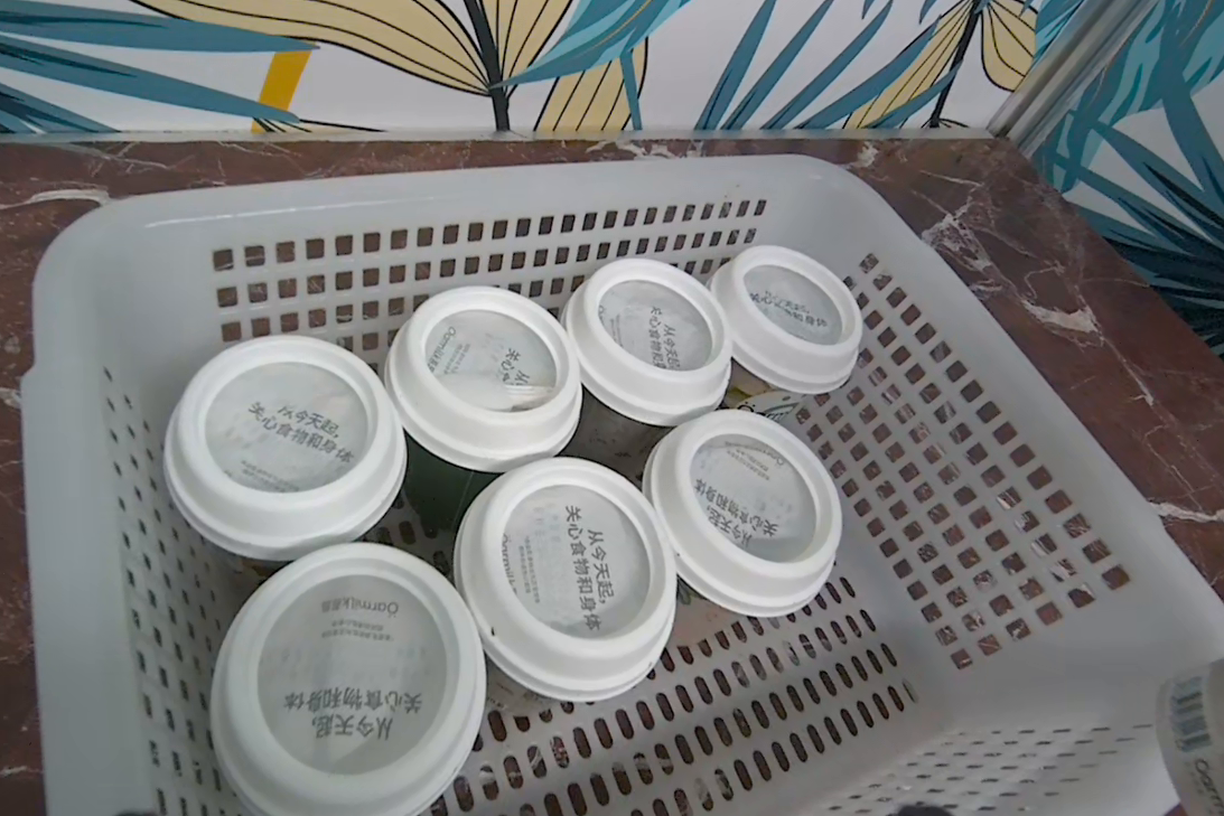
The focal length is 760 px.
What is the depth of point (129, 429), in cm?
22.1
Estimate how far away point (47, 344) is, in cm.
20.5
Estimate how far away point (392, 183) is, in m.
0.280
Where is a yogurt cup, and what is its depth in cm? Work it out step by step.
Position in the image: (352, 656)
Opposite edges: (212, 692), (485, 692)
Size in pixels = 485 - 212 = 273 px
Actual size ≈ 6.9 cm
Distance = focal length · actual size / size in pixels = 760 · 6.9 / 273 = 19.2 cm
